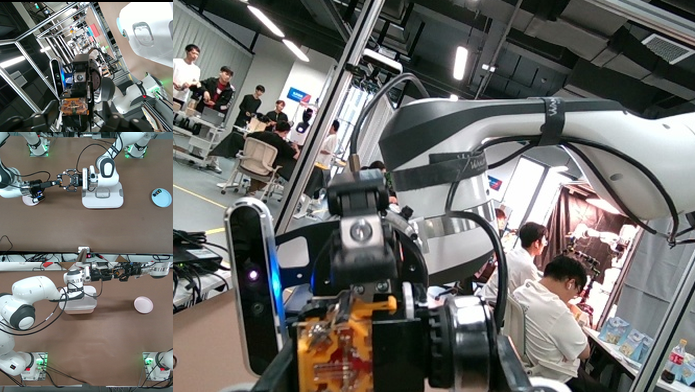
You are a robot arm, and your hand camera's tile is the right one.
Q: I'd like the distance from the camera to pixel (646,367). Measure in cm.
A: 121.0 centimetres.
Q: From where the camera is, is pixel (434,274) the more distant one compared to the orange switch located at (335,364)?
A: Yes.
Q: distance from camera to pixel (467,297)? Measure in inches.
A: 5.5 inches.
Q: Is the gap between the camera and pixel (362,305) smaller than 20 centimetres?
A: Yes.
